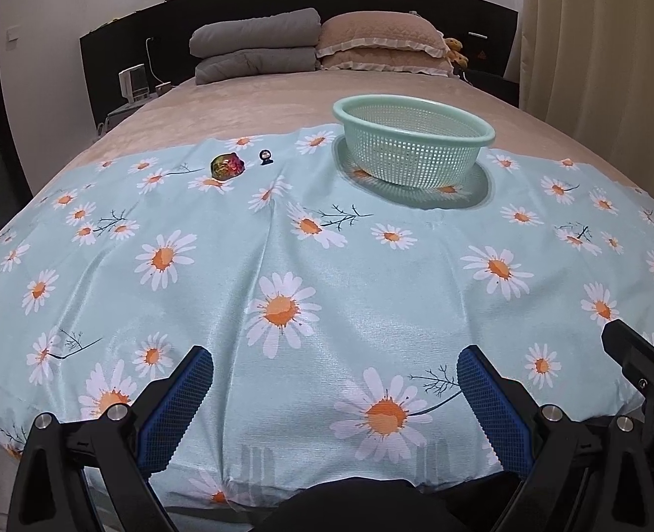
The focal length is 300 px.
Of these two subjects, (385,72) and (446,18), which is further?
(446,18)

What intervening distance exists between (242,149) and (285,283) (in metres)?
0.304

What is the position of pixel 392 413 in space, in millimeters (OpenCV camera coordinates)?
(38, 88, 164)

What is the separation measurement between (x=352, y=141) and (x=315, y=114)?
0.283m

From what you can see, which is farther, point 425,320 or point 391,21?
point 391,21

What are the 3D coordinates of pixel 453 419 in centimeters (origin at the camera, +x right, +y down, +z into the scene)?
(7.7, 9.4, 15.8)

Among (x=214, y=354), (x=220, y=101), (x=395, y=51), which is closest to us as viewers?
(x=214, y=354)

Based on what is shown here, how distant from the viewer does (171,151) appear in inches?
17.98

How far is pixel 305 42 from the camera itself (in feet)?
3.804

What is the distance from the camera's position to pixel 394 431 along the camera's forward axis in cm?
15.8

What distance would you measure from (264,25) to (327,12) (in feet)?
1.683

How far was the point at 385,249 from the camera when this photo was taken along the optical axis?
255mm

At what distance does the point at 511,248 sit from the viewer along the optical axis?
10.05 inches

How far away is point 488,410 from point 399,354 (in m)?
0.108

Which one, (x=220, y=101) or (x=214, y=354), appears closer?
(x=214, y=354)

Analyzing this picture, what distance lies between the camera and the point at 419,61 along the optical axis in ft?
3.983

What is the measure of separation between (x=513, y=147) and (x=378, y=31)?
1.134 meters

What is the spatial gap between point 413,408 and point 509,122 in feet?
2.472

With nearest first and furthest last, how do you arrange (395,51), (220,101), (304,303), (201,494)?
1. (201,494)
2. (304,303)
3. (220,101)
4. (395,51)

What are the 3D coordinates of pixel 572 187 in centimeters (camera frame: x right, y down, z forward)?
(39.0, -12.4, 35.6)

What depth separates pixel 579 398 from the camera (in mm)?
155

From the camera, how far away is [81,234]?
0.286m

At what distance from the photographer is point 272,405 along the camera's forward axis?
169 millimetres
